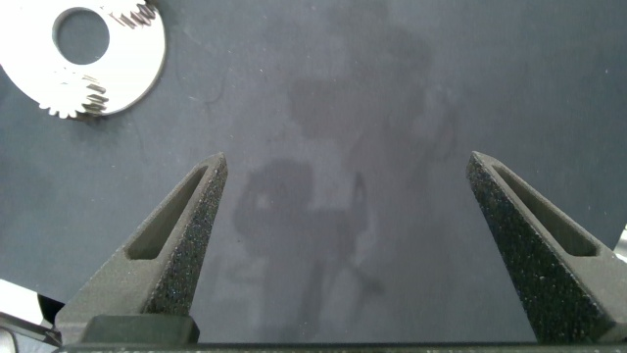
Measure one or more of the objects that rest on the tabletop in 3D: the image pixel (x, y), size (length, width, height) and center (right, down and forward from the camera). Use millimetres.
1. silver metal gear: [73, 95], [43, 36, 32], [-202, -68, 276] mm

